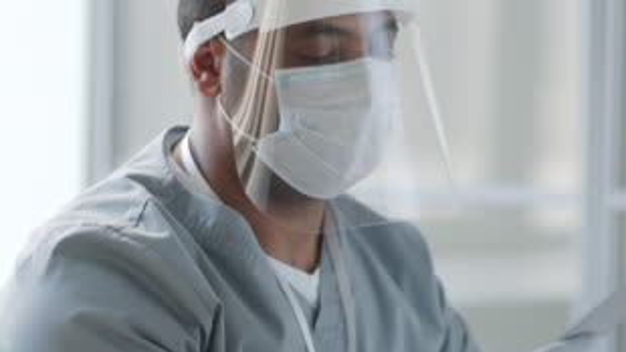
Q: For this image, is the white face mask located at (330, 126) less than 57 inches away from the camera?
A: No.
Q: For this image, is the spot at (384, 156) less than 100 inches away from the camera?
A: Yes.
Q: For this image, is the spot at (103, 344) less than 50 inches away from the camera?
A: No.
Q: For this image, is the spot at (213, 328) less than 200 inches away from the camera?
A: Yes.
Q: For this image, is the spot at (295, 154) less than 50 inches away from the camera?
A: No.
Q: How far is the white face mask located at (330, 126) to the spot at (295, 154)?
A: Approx. 4.7 centimetres.
